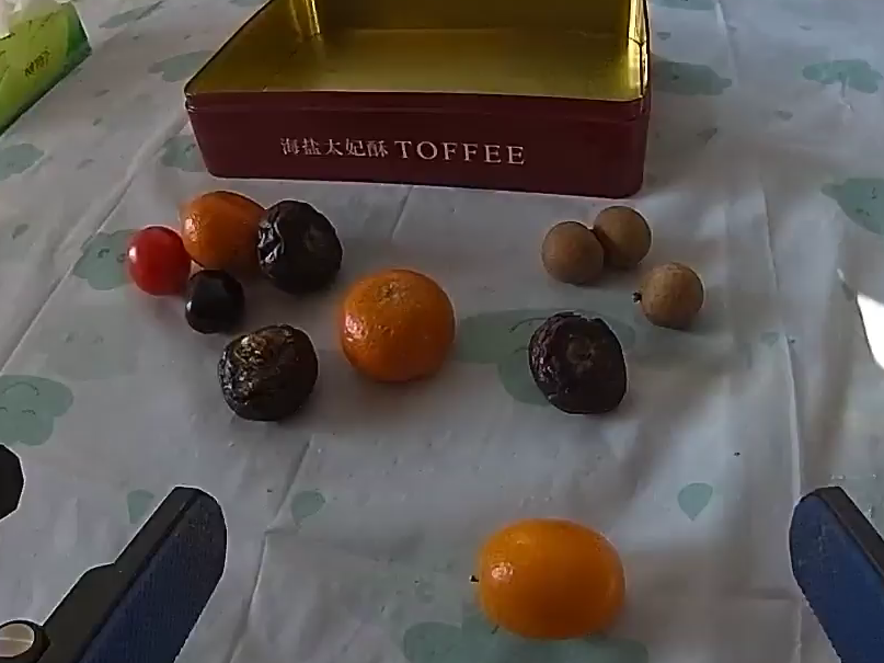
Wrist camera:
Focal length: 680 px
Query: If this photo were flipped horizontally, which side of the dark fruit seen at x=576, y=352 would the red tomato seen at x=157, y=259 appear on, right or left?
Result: right
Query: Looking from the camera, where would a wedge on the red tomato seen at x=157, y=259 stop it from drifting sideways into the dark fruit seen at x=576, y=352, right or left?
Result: right
